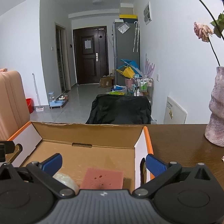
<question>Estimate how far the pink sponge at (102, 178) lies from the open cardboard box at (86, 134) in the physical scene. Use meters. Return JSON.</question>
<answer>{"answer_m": 0.140}</answer>
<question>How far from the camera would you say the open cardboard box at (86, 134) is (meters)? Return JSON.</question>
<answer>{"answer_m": 0.318}</answer>
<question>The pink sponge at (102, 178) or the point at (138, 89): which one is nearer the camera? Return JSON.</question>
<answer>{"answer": "pink sponge at (102, 178)"}</answer>
